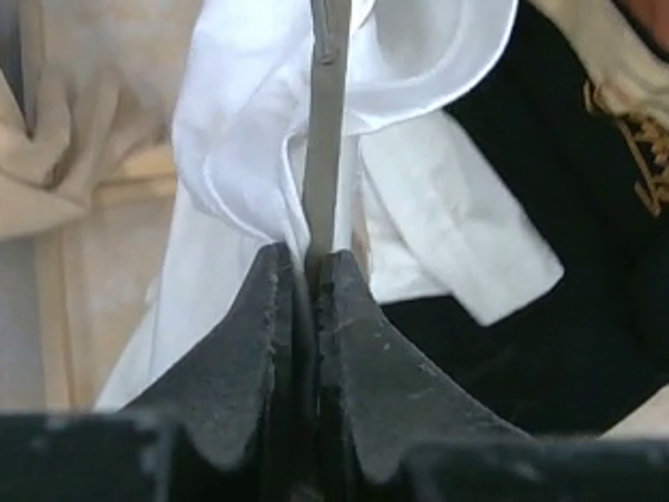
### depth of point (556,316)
49.6 cm.

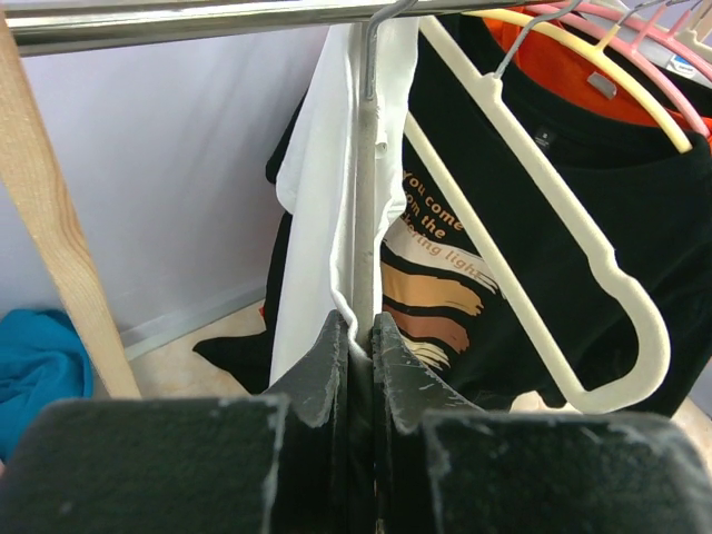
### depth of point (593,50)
29.3 cm.

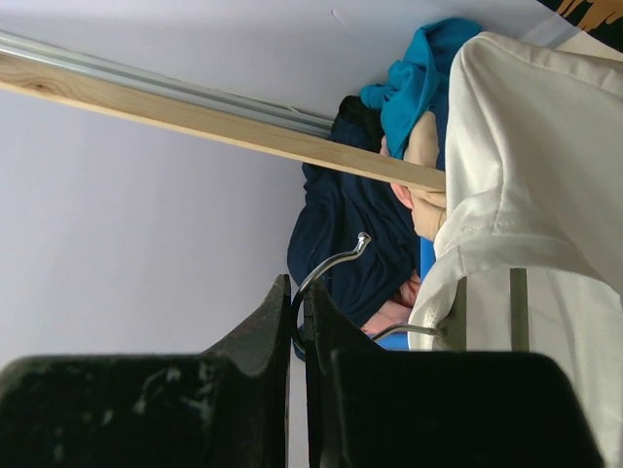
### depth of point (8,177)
58.6 cm.

